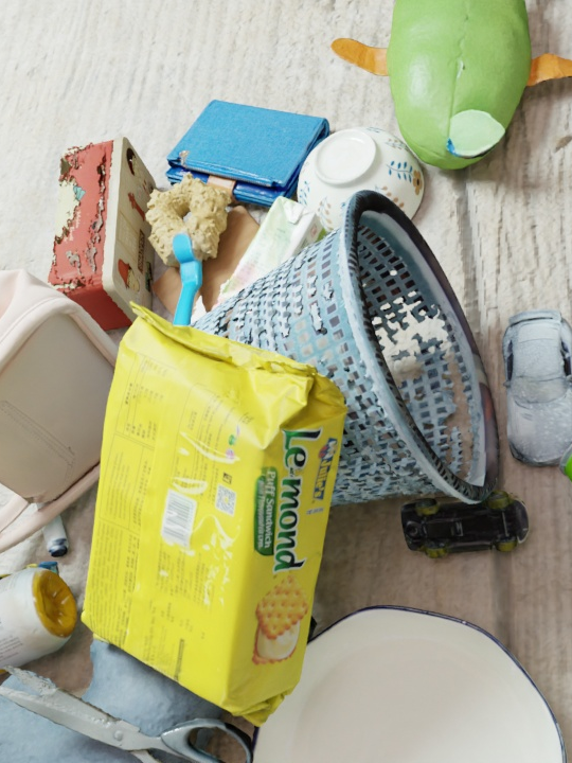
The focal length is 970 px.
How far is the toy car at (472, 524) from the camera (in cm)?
69.9
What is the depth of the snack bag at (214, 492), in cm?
61.4
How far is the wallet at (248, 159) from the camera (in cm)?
91.6
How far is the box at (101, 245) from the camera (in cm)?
89.5
